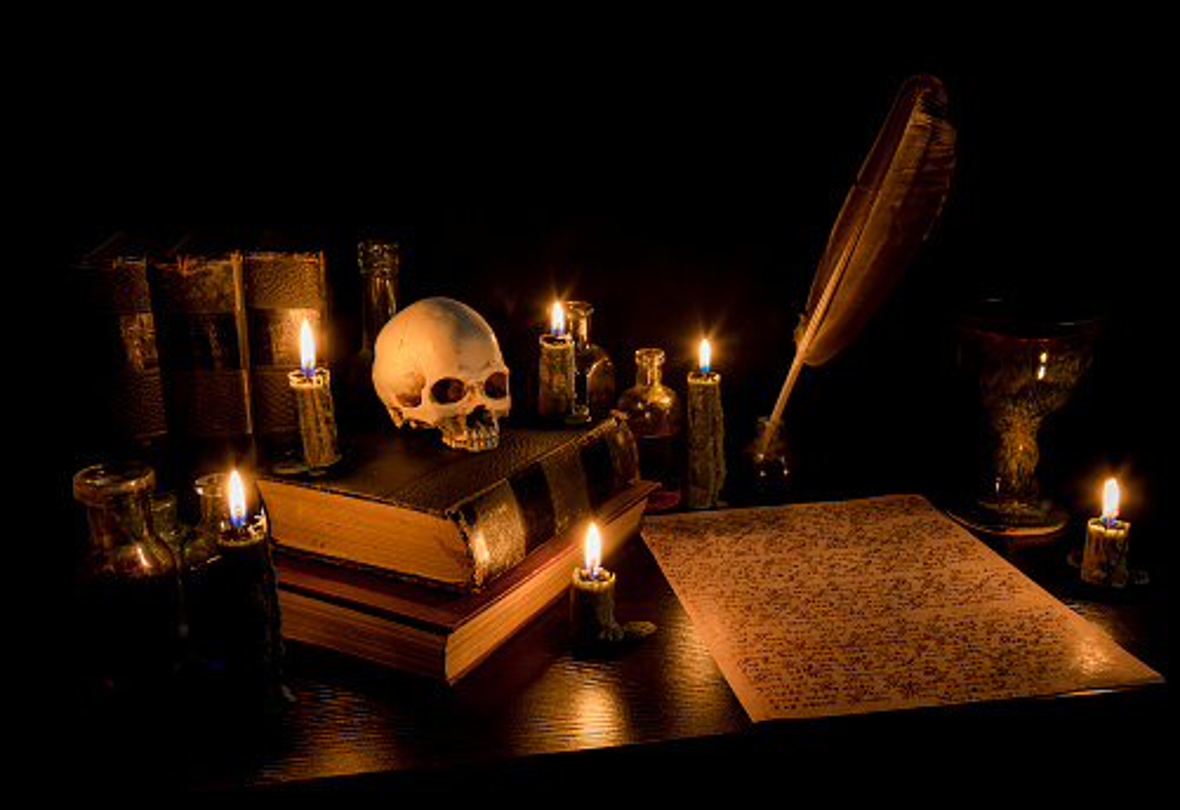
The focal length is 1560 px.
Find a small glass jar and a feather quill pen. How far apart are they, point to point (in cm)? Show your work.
Small glass jar: at (126, 580), depth ≈ 81.6 cm
Feather quill pen: at (877, 227), depth ≈ 99.3 cm
Offset across the image ≈ 47.1 cm
Depth offset = 99.3 − 81.6 = 17.7 cm
Straight-line distance = √(offset across the image² + depth offset²) = √(47.1² + 17.7²) = 50.3 cm
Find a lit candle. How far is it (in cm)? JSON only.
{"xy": [239, 606], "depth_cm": 78.7}
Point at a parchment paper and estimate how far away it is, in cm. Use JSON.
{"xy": [874, 608], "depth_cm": 91.4}
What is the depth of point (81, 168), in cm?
98.4
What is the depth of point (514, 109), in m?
1.036
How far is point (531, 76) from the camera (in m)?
1.032
